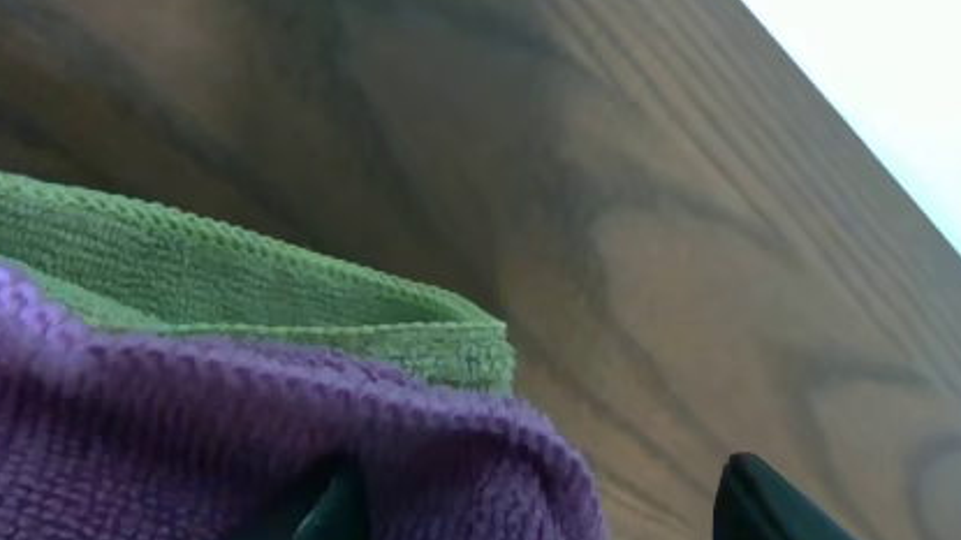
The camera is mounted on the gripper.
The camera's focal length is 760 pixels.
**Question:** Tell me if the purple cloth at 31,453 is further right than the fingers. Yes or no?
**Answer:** No.

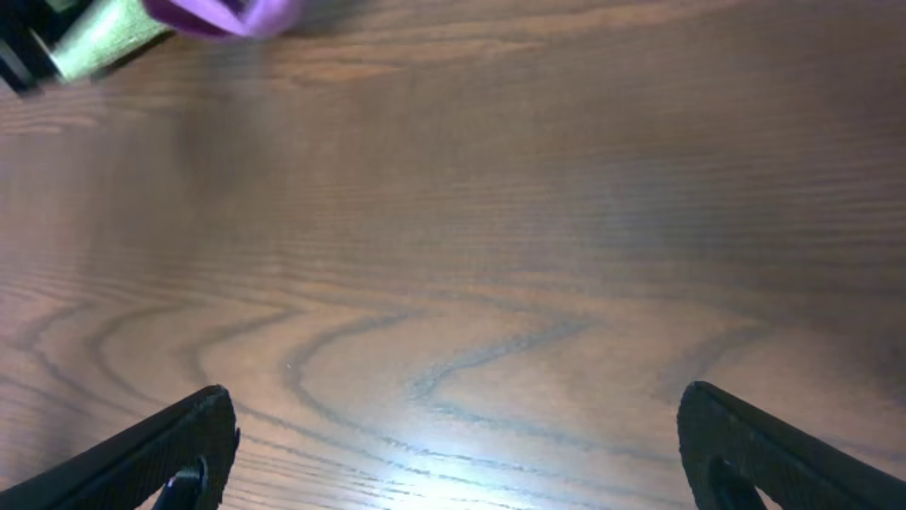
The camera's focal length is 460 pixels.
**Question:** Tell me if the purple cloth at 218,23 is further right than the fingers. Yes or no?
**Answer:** No.

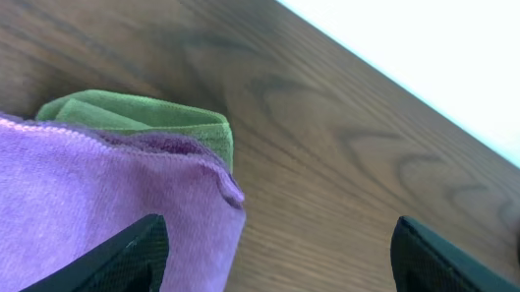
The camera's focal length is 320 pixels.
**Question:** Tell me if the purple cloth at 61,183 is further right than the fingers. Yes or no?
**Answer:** No.

